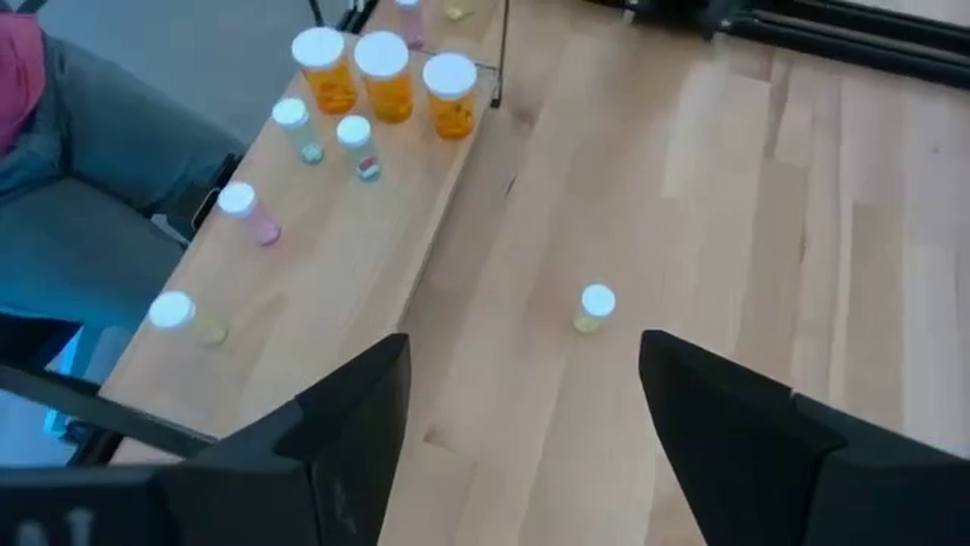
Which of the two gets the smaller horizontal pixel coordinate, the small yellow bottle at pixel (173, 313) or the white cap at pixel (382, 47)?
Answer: the small yellow bottle
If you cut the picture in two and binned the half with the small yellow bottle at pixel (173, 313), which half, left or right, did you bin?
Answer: left
